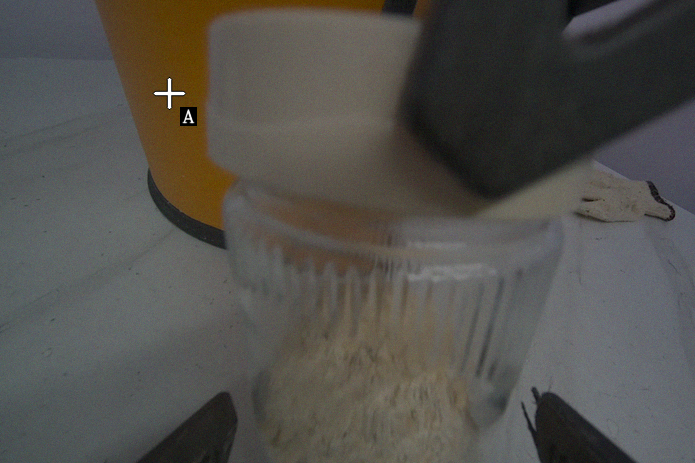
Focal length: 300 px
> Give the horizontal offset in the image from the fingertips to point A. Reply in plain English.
Looks like 11.9 centimetres left.
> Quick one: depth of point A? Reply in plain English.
16.1 centimetres or so.
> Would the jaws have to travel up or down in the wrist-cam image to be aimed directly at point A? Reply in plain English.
Up, as the camera sees it.
